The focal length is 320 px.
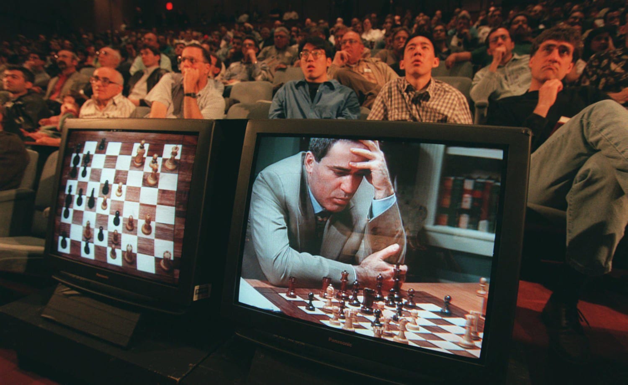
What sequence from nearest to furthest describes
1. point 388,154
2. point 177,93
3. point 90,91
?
1. point 388,154
2. point 177,93
3. point 90,91

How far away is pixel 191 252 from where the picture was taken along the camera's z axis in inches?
31.2

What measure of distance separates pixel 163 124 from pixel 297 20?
26.1ft

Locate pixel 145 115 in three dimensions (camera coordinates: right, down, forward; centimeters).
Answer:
(-159, -73, 305)

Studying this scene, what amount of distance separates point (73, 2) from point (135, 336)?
12073mm

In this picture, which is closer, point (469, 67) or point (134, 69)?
point (469, 67)

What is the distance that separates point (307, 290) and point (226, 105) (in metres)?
2.46

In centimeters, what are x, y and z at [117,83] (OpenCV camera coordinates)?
(-159, -88, 262)

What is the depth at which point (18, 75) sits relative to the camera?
3363mm

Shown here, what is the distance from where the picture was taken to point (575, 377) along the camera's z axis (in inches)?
35.2

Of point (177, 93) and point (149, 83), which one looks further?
point (149, 83)

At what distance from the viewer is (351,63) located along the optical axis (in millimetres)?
2801

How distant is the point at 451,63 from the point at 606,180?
2.64 m

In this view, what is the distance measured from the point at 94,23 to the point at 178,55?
262 inches

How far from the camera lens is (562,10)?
425 cm

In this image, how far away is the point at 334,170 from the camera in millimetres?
698

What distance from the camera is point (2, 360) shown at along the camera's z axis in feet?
3.31

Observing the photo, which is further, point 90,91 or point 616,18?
point 90,91

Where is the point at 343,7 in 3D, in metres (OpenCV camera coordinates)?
(0.66, -4.05, 7.12)

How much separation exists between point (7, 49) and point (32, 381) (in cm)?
966

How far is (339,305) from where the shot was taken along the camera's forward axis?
2.22 feet

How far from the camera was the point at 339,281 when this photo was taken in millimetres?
675

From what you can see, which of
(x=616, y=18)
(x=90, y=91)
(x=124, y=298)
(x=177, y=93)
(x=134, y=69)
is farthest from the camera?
(x=134, y=69)
